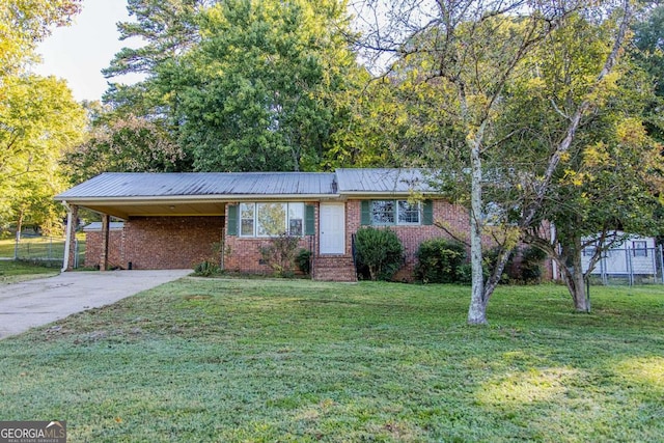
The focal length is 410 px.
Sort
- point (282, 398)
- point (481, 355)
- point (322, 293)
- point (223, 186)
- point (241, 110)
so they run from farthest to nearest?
point (241, 110) > point (223, 186) > point (322, 293) > point (481, 355) > point (282, 398)

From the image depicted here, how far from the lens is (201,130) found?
18797 millimetres

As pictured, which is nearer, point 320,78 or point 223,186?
point 223,186

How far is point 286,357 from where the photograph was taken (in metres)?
4.02

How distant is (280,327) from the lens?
216 inches

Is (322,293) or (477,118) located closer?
(477,118)

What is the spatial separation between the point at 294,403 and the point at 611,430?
78.9 inches

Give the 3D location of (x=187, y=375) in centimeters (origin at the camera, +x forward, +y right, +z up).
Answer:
(348, -123, -131)

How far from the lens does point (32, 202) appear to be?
2364 cm

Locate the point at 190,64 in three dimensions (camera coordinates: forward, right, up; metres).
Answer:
(20.89, -7.23, 8.00)

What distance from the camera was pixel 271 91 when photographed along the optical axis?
1873 cm

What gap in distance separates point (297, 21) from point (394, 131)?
47.0ft

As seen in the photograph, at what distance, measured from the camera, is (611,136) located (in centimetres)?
586

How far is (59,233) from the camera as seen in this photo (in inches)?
1257

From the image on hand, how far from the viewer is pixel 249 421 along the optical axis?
2.55 m

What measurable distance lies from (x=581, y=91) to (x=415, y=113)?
94.2 inches

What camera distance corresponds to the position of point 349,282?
1148 centimetres

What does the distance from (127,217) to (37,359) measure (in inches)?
573

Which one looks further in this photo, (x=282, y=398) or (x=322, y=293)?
(x=322, y=293)

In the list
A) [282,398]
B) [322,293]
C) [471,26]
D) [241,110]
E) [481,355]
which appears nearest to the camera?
[282,398]

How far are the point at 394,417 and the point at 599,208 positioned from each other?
17.1ft

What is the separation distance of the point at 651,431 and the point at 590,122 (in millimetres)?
4980

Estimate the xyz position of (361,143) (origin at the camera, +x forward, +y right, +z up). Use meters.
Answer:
(15.77, 1.14, 3.00)
